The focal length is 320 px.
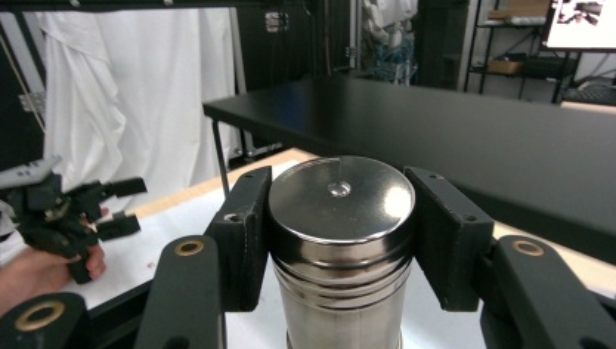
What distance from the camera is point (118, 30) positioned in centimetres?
148.9

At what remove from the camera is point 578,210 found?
0.469ft

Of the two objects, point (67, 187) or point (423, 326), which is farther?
point (67, 187)

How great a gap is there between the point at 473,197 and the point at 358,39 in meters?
2.53

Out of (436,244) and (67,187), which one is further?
(67,187)

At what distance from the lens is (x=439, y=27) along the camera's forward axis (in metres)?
2.13

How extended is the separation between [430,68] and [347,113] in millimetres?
2241

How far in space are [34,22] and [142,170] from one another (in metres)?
0.76

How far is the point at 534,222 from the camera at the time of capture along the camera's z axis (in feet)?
0.48

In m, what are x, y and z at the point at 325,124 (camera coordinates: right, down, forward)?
(0.015, -0.041, 0.266)

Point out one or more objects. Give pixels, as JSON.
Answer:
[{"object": "shiny steel canister", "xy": [340, 241]}]

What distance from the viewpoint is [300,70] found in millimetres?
2154

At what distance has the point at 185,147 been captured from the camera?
70.47 inches

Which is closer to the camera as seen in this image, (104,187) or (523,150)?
(523,150)

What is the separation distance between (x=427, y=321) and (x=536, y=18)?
110.34 inches

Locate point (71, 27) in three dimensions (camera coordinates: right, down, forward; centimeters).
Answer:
(-100.0, -62.3, 134.8)

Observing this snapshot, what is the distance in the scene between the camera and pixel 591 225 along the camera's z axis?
0.438ft

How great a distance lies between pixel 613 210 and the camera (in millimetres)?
142
